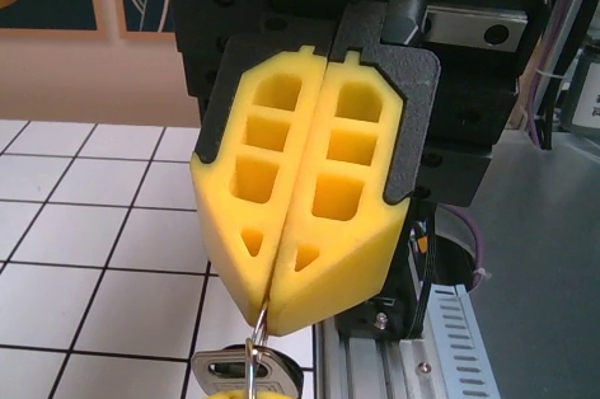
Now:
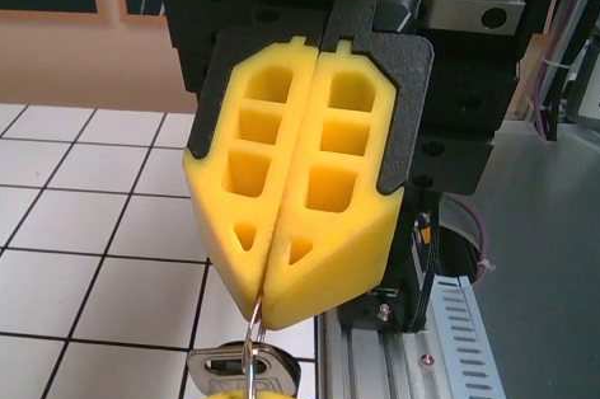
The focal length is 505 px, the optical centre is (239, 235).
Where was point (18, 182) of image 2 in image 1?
[20, 196]
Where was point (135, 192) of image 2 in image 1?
[135, 205]
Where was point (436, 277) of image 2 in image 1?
[433, 286]
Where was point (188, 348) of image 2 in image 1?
[188, 358]
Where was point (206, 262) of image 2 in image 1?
[206, 274]
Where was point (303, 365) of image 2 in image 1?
[303, 371]
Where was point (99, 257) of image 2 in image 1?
[100, 269]
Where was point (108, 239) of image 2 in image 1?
[109, 252]
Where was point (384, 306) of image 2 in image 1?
[381, 315]
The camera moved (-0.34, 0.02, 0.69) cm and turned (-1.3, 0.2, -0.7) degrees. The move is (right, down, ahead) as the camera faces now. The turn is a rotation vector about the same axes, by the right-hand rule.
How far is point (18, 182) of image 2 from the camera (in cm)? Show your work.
Same point in image 1: (20, 196)
Lens distortion: small
Without the rotation = (20, 196) rotated by (1.3, -0.2, 0.7) degrees = (18, 182)
Parallax in x = 18 - 18 = 0 px, too small to triangulate
Depth by eye ≈ 57.0 cm
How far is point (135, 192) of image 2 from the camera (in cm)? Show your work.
Same point in image 1: (135, 205)
Lens distortion: small
Without the rotation = (135, 205) rotated by (1.3, -0.2, 0.7) degrees = (133, 192)
Parallax in x = 133 - 135 = -2 px, too small to triangulate
Depth by eye ≈ 55.8 cm
